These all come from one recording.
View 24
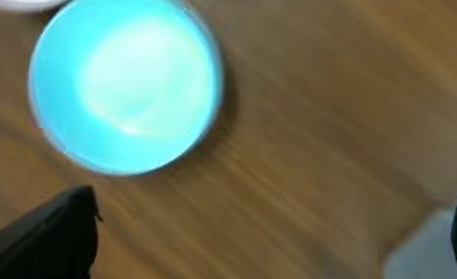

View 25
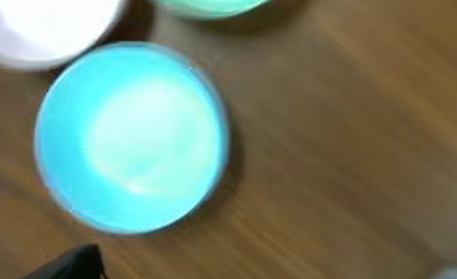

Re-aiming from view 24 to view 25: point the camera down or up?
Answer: up
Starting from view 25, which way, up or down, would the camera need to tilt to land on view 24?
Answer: down
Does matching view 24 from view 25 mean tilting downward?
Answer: yes
